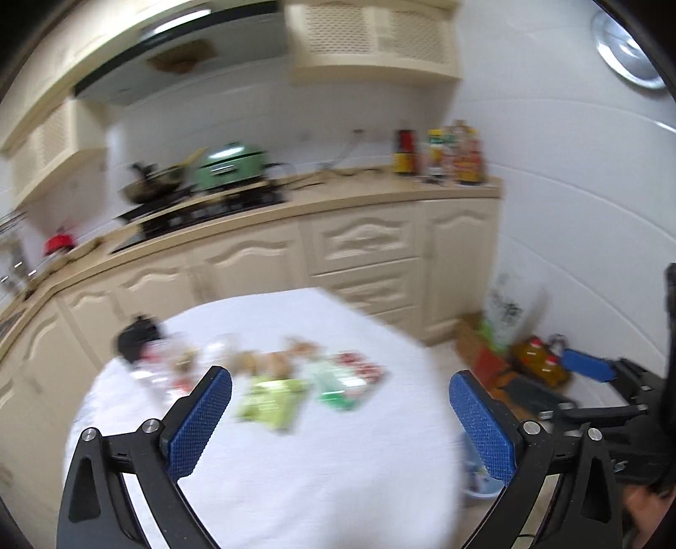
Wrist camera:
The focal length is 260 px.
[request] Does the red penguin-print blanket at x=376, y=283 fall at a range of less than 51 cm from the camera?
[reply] I can't answer that: there isn't a red penguin-print blanket in the photo.
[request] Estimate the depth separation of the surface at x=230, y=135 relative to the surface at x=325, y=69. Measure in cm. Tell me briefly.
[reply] by 29.2 cm
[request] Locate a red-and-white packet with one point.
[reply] x=359, y=372
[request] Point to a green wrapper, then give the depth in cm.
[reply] x=270, y=400, 29.0 cm
